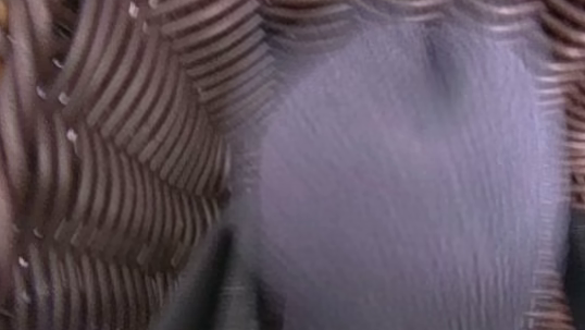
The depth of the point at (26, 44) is 4.7 in.
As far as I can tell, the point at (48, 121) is 5.0 in from the camera.
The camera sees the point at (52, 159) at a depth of 5.0 in.
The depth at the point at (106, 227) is 5.8 in.
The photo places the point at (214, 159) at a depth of 7.7 in.
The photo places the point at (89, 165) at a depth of 5.5 in.
